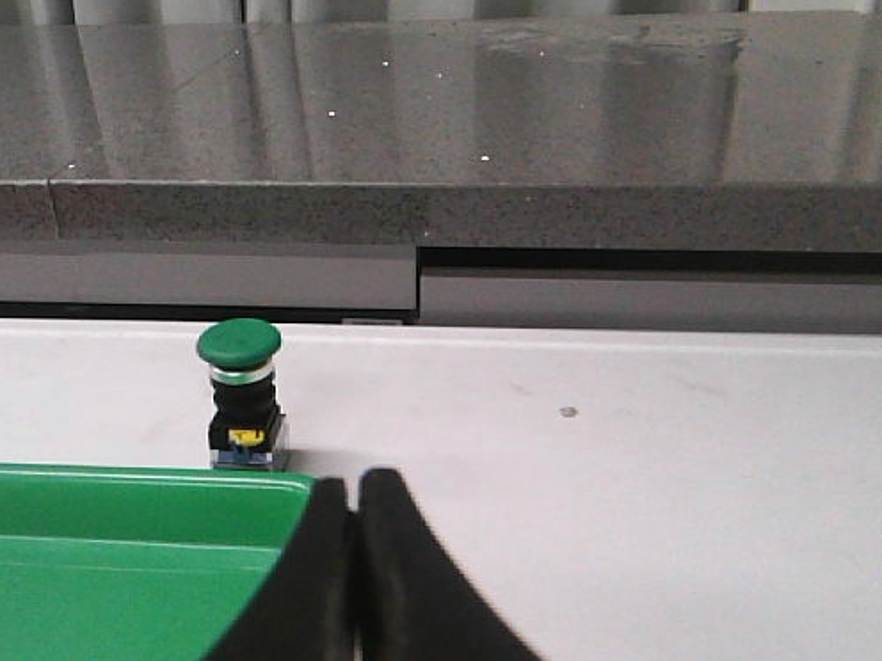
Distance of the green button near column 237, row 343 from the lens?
Approximately 38.6cm
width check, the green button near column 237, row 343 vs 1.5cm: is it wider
Yes
